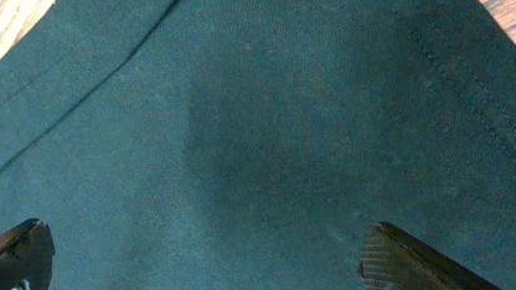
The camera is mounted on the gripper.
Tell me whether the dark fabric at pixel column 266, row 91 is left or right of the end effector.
right
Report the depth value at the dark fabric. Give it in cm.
15.0
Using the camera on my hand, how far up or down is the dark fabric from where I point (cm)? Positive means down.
-1.0
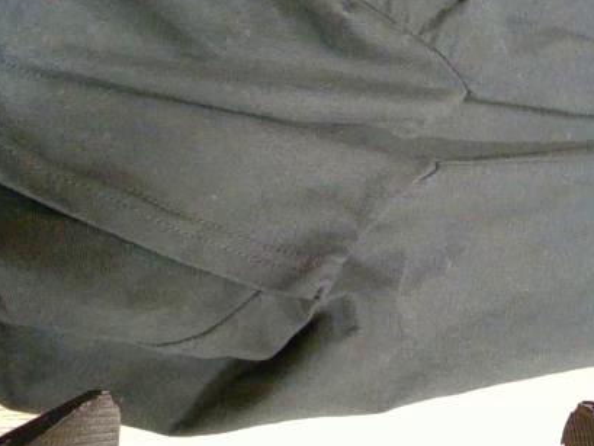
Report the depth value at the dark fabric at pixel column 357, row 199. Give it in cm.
22.7
